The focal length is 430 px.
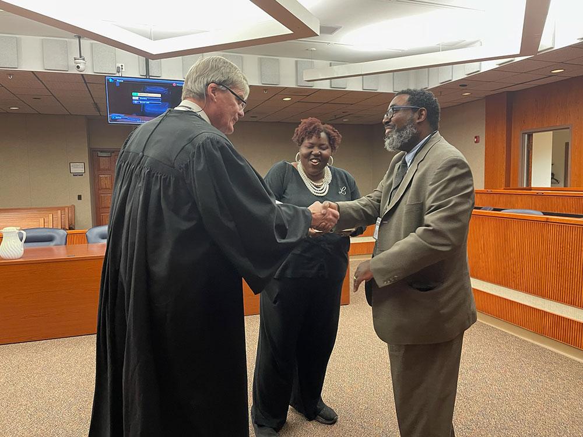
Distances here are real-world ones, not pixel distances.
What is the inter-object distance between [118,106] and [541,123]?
7.41m

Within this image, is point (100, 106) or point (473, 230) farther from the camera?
point (100, 106)

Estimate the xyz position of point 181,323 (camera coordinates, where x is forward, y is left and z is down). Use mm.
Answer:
(1416, 361, 344)

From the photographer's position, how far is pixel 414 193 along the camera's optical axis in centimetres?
161

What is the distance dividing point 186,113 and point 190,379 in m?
0.92

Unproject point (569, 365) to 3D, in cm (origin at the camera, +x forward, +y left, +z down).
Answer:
(303, -194, 103)

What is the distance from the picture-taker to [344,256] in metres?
2.29

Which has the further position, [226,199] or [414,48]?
[414,48]

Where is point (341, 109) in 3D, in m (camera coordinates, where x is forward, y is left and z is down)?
(9.83, -1.13, -2.48)

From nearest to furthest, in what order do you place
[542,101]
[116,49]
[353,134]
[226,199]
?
1. [226,199]
2. [116,49]
3. [542,101]
4. [353,134]

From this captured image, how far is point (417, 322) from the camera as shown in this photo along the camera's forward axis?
156cm

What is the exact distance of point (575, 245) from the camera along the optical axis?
126 inches

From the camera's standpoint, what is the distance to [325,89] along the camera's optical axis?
7.64 m

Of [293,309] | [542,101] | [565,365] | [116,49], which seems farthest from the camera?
[542,101]

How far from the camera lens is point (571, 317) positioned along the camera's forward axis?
10.4 feet

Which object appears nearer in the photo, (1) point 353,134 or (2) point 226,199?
(2) point 226,199

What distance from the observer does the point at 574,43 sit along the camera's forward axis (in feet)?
17.7

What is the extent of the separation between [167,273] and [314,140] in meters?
1.26

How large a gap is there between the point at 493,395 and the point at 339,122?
10.5m

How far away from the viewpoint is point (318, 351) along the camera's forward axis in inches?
90.7

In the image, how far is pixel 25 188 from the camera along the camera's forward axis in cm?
966

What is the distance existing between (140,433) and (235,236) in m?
0.70

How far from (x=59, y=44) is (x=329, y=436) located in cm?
624
